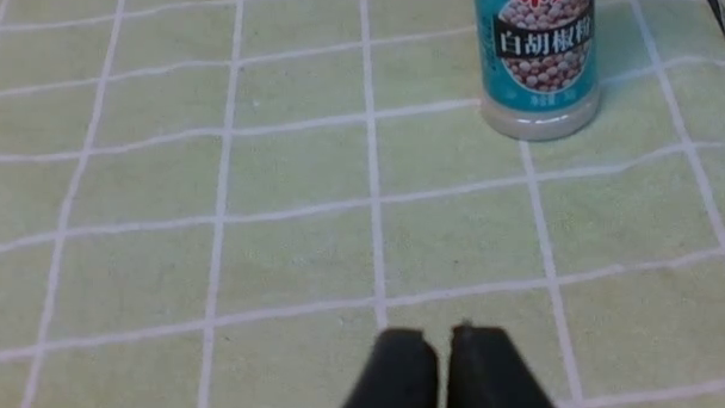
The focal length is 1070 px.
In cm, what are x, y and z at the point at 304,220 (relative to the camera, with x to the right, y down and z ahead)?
(-1.7, 0.5, 32.8)

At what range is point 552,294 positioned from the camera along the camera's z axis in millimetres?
294

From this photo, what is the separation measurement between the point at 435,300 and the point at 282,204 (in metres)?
0.063

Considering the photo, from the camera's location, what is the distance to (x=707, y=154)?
0.320 metres

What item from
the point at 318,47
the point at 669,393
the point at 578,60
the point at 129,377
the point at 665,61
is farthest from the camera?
the point at 318,47

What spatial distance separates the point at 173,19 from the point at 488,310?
0.189 metres

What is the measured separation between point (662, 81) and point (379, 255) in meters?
0.112

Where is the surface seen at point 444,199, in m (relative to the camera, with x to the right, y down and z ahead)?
(0.025, -0.001, 0.325)

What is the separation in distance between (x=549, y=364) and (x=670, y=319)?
35mm

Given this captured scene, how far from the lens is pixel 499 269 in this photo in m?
0.303

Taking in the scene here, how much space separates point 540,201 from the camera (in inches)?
12.54

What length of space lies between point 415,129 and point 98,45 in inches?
5.30

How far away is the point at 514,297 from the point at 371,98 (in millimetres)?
99

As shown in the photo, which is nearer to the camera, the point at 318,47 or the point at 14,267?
the point at 14,267

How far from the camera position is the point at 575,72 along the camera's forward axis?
12.66 inches

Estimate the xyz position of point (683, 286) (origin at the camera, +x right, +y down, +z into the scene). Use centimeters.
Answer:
(8.6, 2.2, 28.8)

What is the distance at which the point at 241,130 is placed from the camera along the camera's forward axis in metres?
0.361

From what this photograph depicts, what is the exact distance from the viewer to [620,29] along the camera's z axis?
0.367 meters

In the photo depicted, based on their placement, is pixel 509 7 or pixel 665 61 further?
pixel 665 61

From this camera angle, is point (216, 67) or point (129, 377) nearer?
point (129, 377)

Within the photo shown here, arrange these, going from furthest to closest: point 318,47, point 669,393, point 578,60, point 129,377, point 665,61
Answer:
point 318,47 → point 665,61 → point 578,60 → point 129,377 → point 669,393

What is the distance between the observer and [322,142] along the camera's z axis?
351 millimetres

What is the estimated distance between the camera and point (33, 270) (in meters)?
0.331
